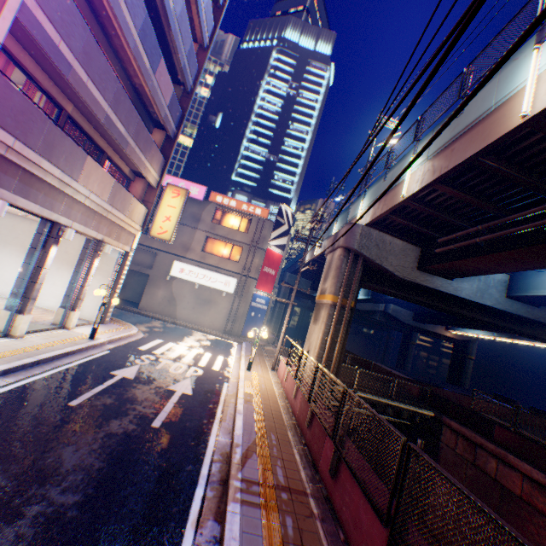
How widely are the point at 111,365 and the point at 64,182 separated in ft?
21.7

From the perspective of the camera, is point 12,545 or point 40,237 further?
point 40,237

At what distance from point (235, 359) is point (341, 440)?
467 inches

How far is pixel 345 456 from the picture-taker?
5180 millimetres

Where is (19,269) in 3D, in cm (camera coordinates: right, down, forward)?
(-1388, -21, 1493)

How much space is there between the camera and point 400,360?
5806cm

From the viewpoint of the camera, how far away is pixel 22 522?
366 centimetres

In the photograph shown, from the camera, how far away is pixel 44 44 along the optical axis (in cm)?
716

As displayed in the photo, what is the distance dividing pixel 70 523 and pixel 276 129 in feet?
210

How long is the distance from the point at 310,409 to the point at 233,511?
3.88 m

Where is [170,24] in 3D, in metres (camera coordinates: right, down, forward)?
(-4.71, -11.40, 12.52)

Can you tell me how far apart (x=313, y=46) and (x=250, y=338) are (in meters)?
67.1

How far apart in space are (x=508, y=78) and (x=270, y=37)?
70579mm

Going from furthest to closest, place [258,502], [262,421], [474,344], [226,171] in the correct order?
[226,171], [474,344], [262,421], [258,502]

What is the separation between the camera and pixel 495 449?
42.2 ft

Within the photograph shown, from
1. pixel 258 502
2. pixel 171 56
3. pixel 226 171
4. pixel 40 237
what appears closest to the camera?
pixel 258 502

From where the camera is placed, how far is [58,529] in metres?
3.71

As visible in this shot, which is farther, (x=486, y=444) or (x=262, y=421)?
(x=486, y=444)

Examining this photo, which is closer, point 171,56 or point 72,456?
point 72,456

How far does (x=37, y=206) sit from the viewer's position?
8.67 m

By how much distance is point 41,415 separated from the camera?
237 inches

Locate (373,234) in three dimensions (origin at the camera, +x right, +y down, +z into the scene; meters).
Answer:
(5.54, -2.15, 15.09)

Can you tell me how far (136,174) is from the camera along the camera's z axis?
15875 mm
